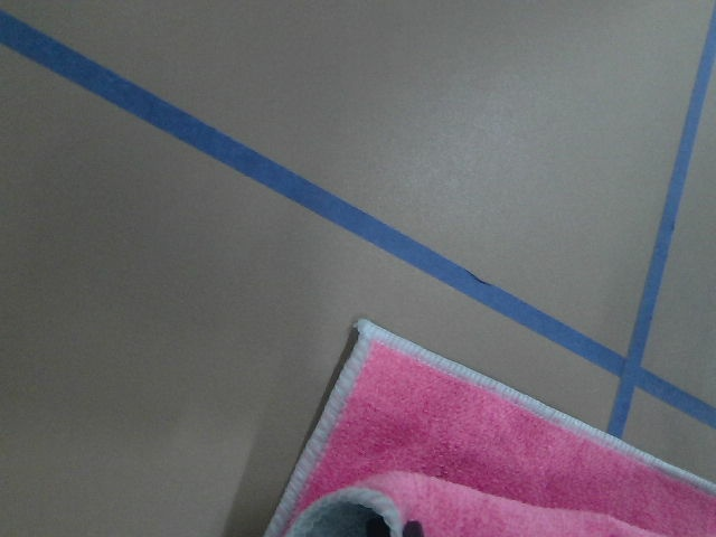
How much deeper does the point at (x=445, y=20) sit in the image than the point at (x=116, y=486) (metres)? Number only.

0.065

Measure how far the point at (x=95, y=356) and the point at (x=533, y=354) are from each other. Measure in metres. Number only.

0.178

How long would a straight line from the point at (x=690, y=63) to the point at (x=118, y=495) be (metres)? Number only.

0.352

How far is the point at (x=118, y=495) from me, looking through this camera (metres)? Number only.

0.171

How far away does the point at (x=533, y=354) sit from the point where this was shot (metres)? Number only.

0.236

